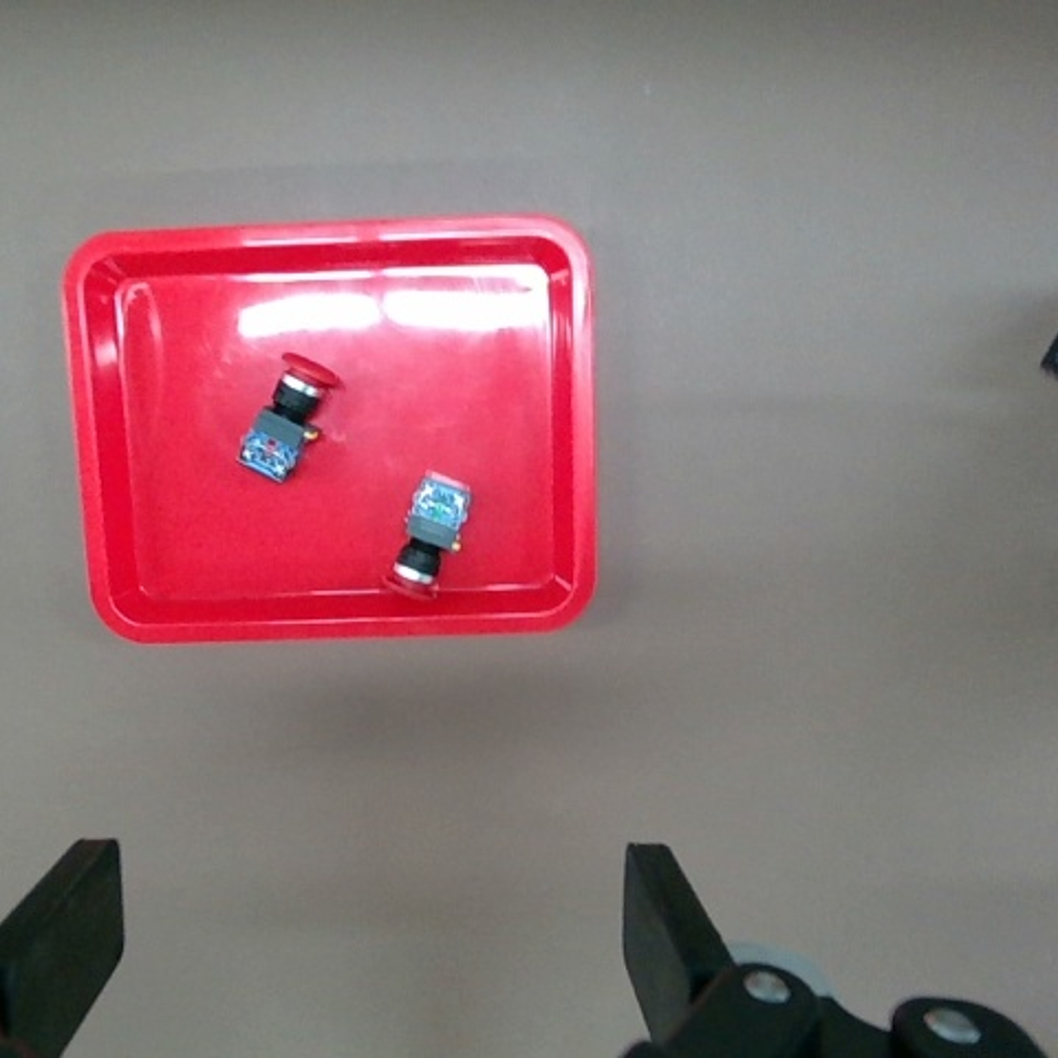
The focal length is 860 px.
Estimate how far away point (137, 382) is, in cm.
57.1
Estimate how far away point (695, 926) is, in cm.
12.0
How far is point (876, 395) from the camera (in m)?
0.567
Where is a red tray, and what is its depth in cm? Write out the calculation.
Pixel: (450, 325)
Edges: (78, 439), (591, 420)
Size in the image = sqrt((591 - 78)^2 + (439 - 420)^2) = 513 px
Physical size: about 33.0 cm
Depth = focal length * physical size / size in the image = 860 * 33.0 / 513 = 55.3 cm
